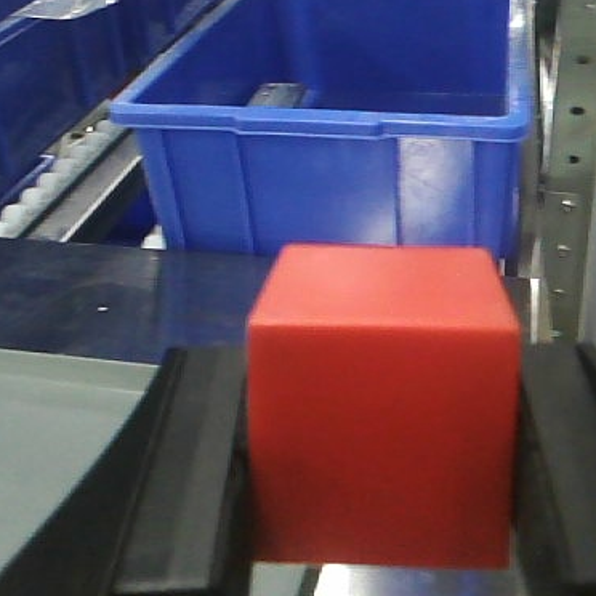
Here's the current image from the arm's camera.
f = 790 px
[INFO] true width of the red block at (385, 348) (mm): 32
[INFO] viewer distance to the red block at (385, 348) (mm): 92
